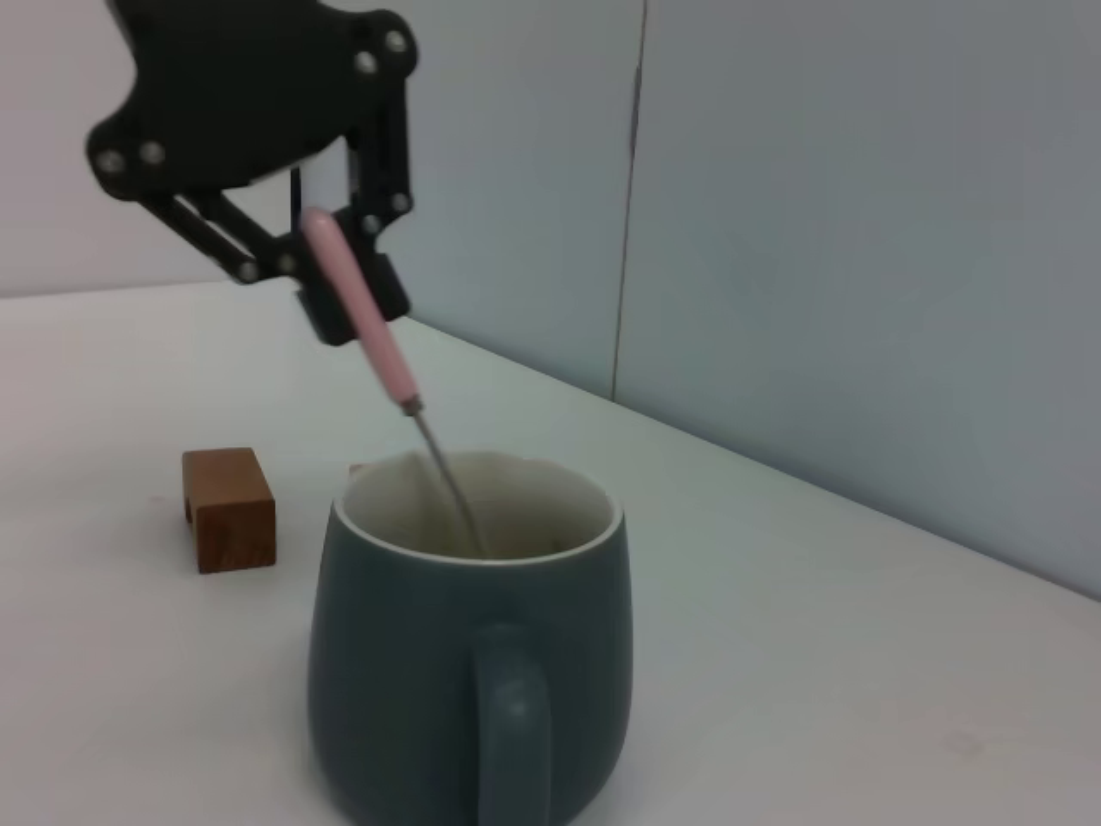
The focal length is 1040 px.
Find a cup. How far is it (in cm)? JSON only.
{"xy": [446, 670], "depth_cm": 24.6}
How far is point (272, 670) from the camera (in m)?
0.352
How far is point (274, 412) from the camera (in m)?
0.594
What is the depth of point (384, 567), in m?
0.250
